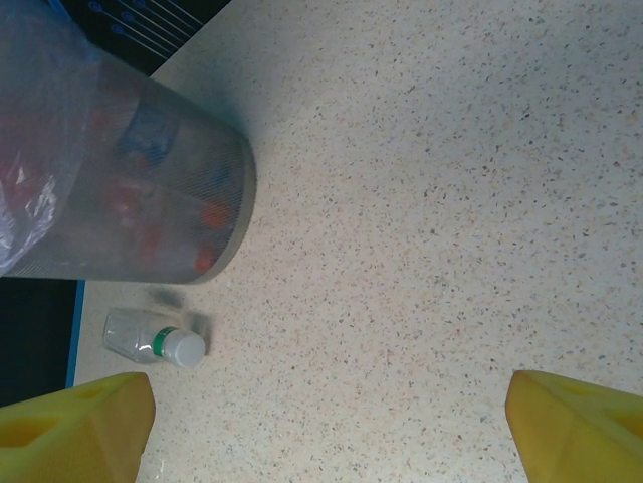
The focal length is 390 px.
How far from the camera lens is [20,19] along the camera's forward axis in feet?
0.904

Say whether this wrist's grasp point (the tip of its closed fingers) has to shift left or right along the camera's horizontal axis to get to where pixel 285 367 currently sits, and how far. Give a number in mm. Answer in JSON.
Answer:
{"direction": "left", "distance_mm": 37}

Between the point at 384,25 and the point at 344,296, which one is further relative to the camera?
the point at 384,25

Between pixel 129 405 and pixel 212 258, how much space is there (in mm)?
369

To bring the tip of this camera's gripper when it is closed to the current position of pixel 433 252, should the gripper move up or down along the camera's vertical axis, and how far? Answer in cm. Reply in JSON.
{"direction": "up", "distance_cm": 3.0}

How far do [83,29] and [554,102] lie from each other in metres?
0.690

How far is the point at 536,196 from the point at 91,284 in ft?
2.461

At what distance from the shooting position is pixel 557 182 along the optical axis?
25.0 cm

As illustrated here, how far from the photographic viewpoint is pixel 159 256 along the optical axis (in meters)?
0.396

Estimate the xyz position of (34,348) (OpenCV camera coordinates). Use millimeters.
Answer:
(-544, 194, 733)

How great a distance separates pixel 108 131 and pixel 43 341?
2.043 feet

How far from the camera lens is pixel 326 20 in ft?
1.391

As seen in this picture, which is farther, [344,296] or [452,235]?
[344,296]

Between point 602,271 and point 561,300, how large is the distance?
2.8 centimetres

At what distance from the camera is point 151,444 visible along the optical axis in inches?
19.88

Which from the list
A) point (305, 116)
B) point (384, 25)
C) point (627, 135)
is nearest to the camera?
point (627, 135)

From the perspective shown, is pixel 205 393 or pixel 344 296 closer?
pixel 344 296

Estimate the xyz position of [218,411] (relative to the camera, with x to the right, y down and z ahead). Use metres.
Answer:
(-0.115, 0.181, 0.429)

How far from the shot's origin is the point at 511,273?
0.849ft

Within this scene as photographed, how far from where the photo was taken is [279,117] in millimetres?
447

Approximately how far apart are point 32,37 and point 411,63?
0.957 feet

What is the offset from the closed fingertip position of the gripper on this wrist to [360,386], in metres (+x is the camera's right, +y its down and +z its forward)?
(0.029, 0.080, 0.225)

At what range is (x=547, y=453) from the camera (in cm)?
7.9

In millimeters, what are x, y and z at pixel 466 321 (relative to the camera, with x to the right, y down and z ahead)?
(100, 53, 272)

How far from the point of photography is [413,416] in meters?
0.285

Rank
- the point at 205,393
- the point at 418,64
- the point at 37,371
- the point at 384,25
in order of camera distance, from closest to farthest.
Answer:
the point at 418,64
the point at 384,25
the point at 205,393
the point at 37,371

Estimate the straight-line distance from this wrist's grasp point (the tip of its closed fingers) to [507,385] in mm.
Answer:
202
